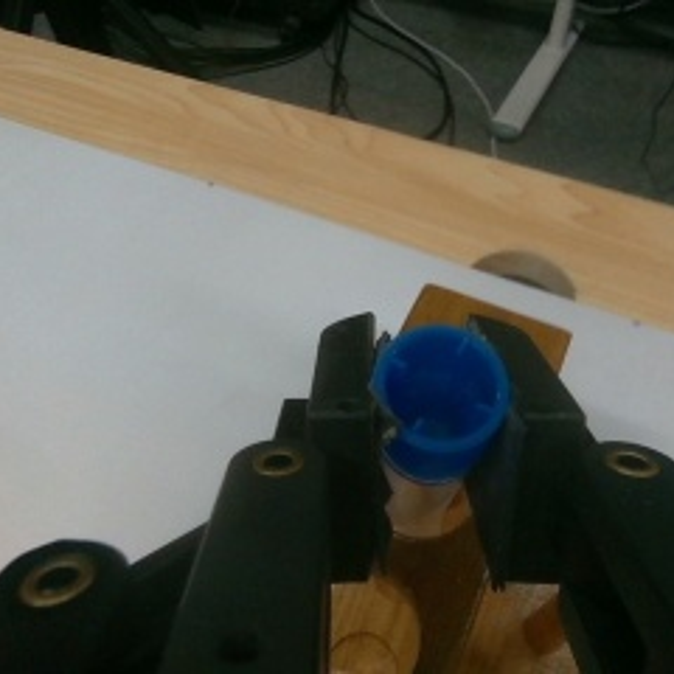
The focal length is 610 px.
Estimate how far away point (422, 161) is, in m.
0.331
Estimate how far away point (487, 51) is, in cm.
151.3
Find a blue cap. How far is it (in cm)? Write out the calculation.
Pixel: (439, 374)
Opposite edges: (427, 326), (459, 477)
Size in pixels = √((459 − 427)² + (477 − 326)²) = 154 px
True size ≈ 2.1 cm
Depth = focal length × true size / size in pixels = 610 × 2.1 / 154 = 8.3 cm
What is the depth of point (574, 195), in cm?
31.2
